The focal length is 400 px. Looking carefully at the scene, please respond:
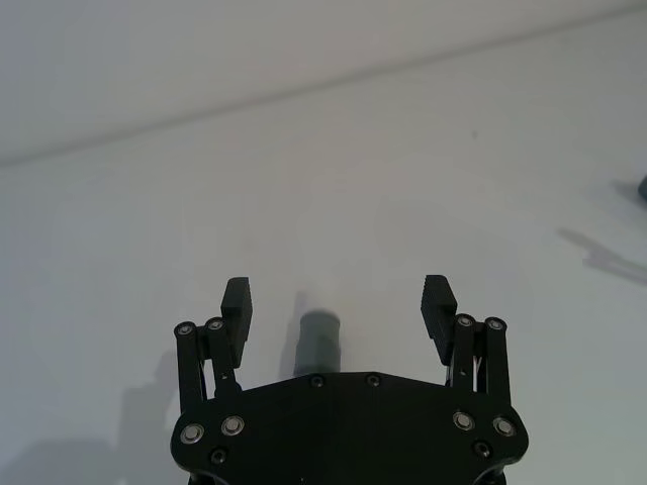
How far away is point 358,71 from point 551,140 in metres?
0.236

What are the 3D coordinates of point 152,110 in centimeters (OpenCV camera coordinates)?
(-18.0, -14.0, 41.8)

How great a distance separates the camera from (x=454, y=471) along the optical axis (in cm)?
9.6

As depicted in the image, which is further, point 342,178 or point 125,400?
point 342,178

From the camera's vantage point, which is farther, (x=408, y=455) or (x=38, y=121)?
(x=38, y=121)

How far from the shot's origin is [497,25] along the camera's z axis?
0.499 m

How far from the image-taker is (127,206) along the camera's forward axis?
12.59 inches

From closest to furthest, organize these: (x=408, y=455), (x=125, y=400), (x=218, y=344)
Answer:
(x=408, y=455), (x=218, y=344), (x=125, y=400)

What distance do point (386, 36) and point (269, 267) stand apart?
33.2 cm

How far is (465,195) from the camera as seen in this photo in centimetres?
30.9

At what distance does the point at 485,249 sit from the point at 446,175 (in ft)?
0.253

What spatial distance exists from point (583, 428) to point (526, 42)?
425 millimetres

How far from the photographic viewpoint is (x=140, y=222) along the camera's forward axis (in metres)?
0.308

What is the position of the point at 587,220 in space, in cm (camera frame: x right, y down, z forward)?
(19.0, -1.6, 28.2)

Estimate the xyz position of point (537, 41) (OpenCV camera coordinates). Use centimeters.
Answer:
(24.9, -23.4, 45.6)

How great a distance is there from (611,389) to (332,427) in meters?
0.188

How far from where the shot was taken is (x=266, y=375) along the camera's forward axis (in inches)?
9.49

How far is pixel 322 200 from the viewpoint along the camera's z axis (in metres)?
0.320

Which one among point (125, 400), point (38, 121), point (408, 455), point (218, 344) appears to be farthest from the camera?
point (38, 121)

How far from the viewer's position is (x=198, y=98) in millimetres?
428

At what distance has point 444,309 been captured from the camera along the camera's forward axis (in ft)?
0.529

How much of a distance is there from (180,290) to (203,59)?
26.7cm

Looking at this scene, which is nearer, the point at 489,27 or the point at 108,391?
the point at 108,391
